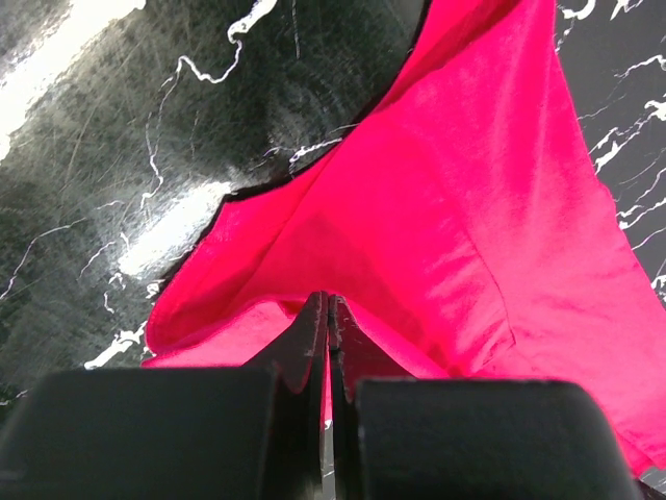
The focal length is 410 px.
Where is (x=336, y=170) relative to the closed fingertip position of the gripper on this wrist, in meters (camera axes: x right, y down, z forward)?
(0.003, -0.061, 0.053)

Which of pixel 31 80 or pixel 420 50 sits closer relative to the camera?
pixel 31 80

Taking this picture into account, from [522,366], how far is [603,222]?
0.133m

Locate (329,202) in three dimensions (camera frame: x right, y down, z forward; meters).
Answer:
(-0.003, -0.026, 0.210)

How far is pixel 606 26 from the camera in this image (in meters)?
0.205

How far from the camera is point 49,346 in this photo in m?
0.211

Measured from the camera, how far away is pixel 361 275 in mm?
238

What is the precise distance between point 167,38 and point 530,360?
332 millimetres

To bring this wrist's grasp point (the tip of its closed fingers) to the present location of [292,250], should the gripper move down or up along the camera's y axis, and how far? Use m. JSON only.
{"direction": "up", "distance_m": 0.021}

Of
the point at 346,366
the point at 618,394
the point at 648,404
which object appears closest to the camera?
the point at 346,366

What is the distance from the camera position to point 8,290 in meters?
0.191

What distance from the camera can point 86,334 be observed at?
214mm

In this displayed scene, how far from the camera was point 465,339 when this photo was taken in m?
0.286

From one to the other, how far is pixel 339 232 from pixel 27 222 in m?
0.146

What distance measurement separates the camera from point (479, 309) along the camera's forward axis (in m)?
0.277

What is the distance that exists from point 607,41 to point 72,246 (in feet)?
0.941

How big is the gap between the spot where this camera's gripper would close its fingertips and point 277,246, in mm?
75

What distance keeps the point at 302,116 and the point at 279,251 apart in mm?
70

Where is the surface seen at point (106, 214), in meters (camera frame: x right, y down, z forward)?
(-0.105, -0.018, 0.186)

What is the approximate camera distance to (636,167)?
0.848 feet

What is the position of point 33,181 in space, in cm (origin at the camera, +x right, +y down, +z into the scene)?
(-12.8, -3.1, 17.1)

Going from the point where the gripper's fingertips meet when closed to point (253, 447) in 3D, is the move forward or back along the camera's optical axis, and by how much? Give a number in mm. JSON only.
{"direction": "back", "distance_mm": 116}

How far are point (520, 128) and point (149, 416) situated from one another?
223mm

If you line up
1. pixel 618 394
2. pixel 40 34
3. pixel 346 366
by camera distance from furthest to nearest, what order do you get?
1. pixel 618 394
2. pixel 40 34
3. pixel 346 366

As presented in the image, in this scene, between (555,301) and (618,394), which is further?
(618,394)

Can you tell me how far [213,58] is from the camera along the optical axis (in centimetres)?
16.6

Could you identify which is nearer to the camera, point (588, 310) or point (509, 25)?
point (509, 25)
